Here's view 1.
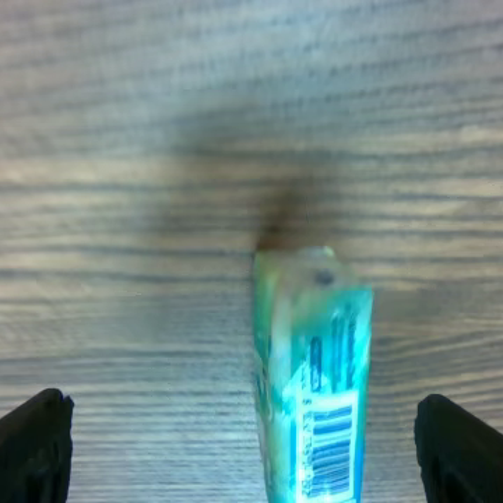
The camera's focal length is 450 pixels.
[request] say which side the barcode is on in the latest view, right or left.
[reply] Right.
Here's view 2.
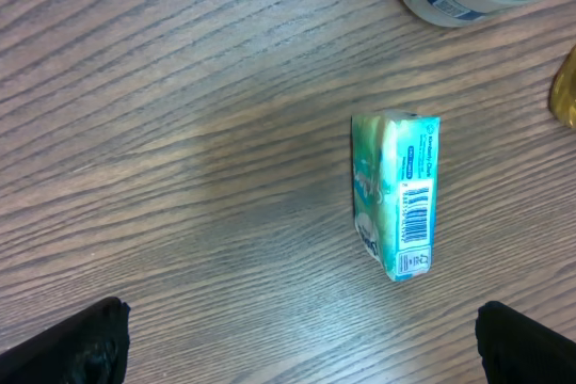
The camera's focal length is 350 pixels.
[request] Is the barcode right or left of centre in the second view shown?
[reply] Right.
